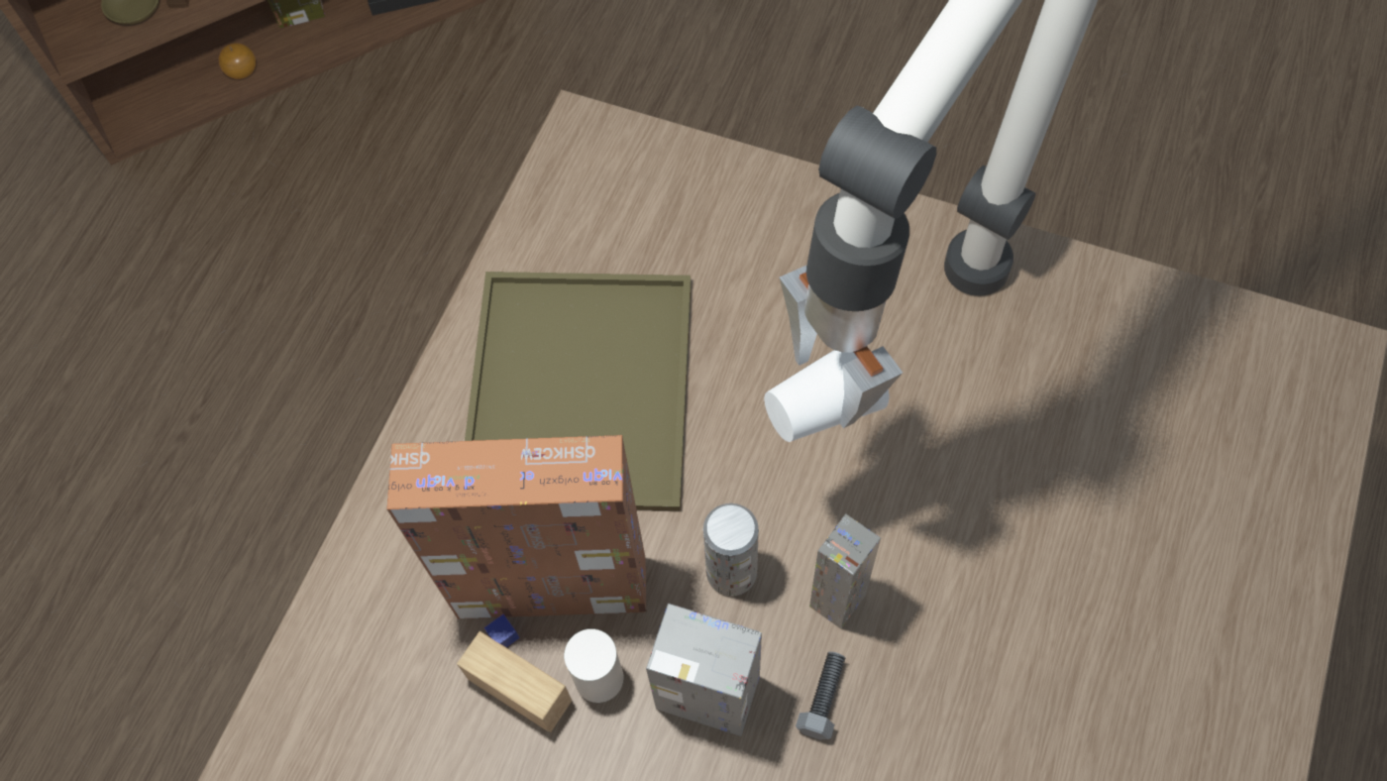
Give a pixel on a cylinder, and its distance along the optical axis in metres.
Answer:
[593, 665], 1.284 metres

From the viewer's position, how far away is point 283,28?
270.2 centimetres

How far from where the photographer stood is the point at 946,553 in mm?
1415

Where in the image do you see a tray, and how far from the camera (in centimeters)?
(587, 368), 152.1 centimeters

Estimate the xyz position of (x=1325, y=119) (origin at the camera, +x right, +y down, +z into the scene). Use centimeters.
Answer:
(118.4, -50.8, 254.6)

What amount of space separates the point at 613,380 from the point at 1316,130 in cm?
168.4

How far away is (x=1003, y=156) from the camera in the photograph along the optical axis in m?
1.362

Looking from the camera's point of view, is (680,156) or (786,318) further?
(680,156)

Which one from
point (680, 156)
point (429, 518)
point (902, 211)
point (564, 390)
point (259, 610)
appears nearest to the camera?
point (902, 211)

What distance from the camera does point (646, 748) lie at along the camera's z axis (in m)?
1.336

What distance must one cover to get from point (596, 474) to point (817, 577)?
0.936ft

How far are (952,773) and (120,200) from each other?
1954mm

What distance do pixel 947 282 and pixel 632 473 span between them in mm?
426

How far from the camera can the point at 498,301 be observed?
1.562 metres

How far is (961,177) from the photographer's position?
2513 millimetres

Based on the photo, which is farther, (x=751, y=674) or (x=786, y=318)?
(x=786, y=318)

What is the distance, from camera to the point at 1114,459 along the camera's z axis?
1.455m

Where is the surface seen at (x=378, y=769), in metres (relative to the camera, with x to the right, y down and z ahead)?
(-0.309, 0.373, 1.335)

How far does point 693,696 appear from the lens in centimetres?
124.8
